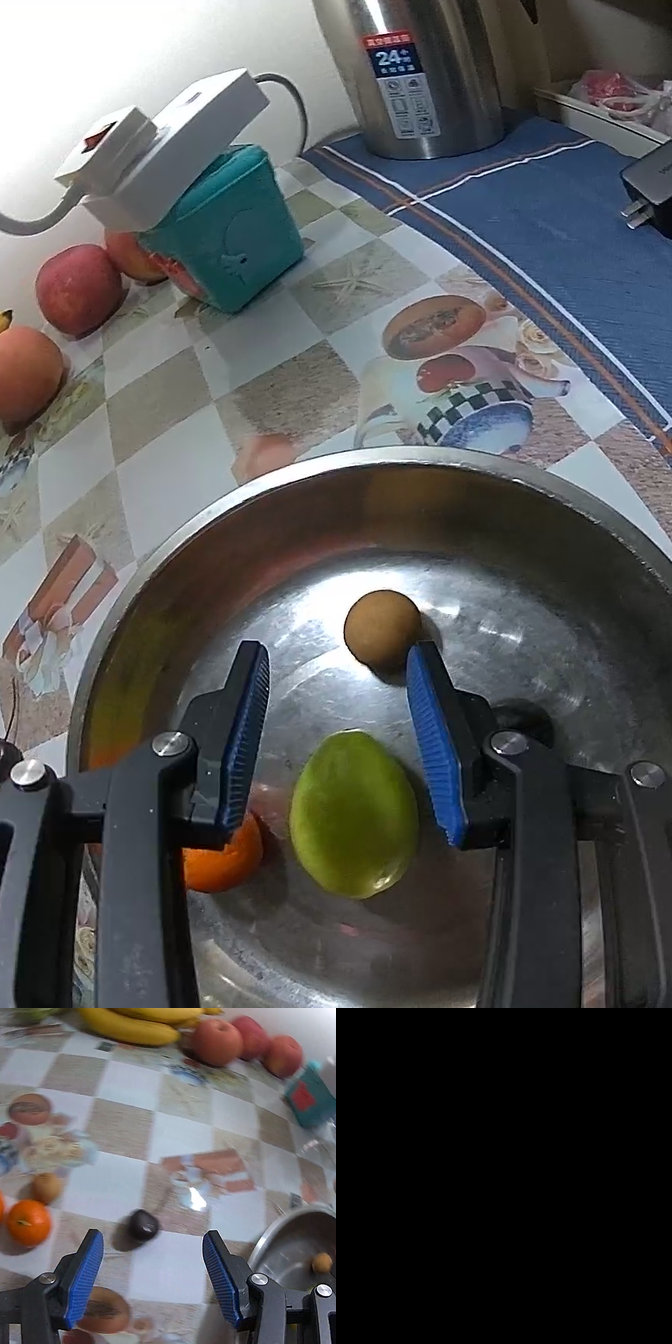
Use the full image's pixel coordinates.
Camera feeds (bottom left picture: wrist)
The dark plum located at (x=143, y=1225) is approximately 2.6cm in width.
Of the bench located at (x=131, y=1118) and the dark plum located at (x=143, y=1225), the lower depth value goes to the dark plum.
